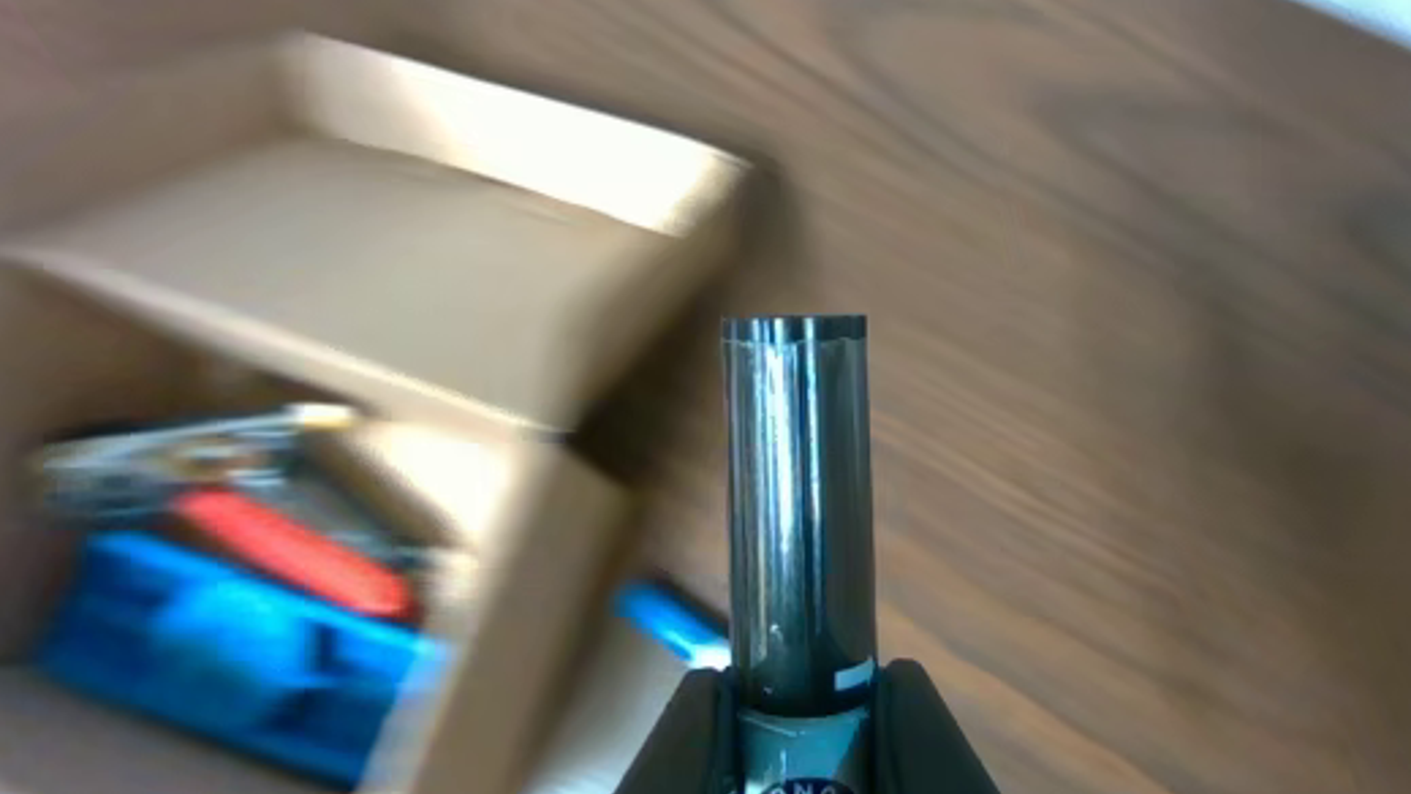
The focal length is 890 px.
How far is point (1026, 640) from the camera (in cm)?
32.7
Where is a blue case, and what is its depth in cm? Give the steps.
Position in the image: (183, 640)
Edge pixels: (211, 736), (267, 583)
Span in the image = √((267 - 211)² + (736 - 583)²) = 163 px
True span ≈ 5.4 cm
Depth = focal length · true span / span in the image = 890 · 5.4 / 163 = 29.5 cm
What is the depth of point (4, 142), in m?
0.272
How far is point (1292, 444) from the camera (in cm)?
34.2
